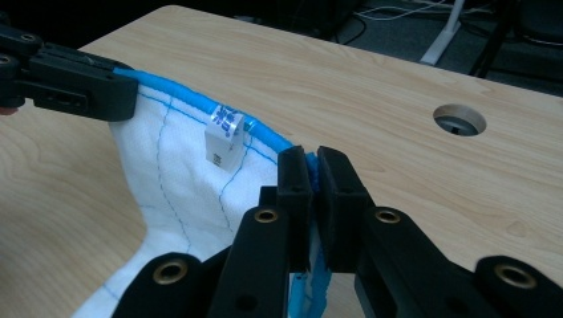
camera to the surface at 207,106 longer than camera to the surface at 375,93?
no
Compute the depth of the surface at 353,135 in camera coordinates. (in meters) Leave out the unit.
0.294
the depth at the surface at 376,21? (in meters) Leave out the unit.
1.749
